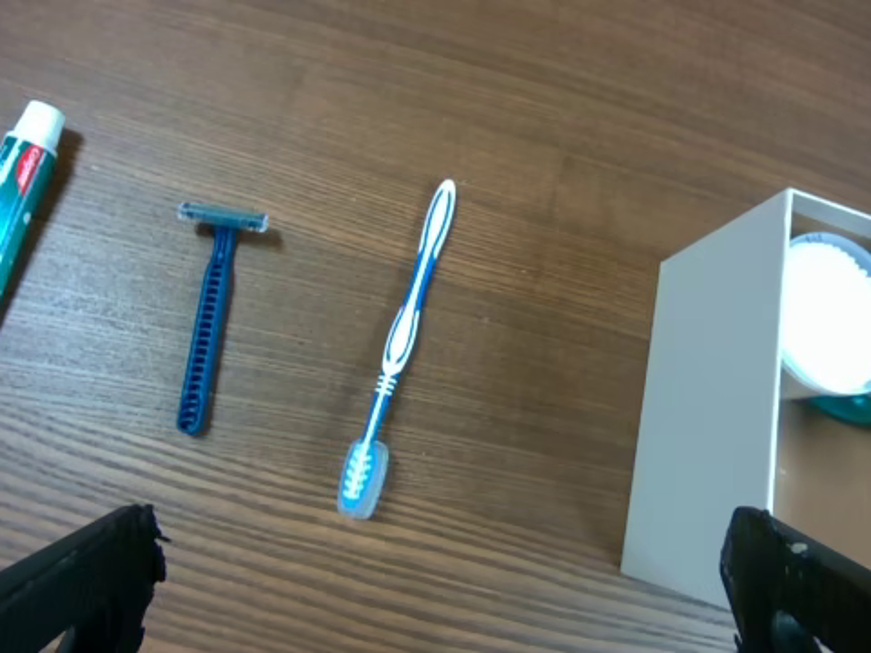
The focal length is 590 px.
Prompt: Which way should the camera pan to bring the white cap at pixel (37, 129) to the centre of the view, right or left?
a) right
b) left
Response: b

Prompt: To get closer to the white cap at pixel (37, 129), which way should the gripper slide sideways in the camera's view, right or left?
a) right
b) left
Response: b

